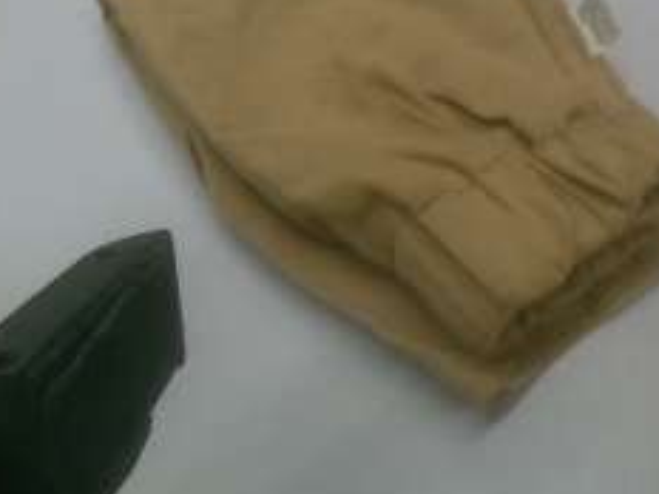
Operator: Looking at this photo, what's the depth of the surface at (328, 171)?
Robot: 17.7 centimeters
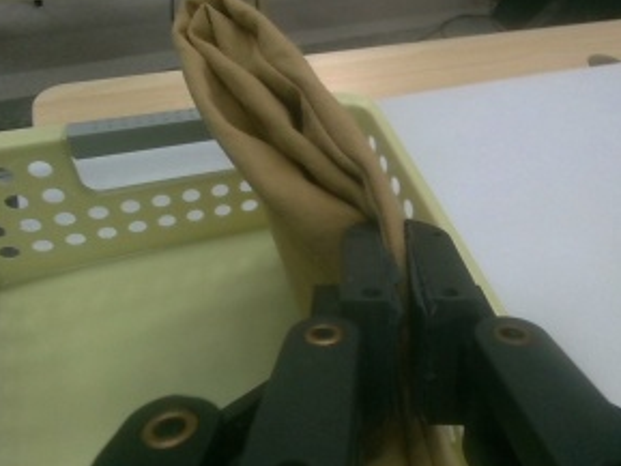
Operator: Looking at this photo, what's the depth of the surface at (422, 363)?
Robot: 8.0 centimeters
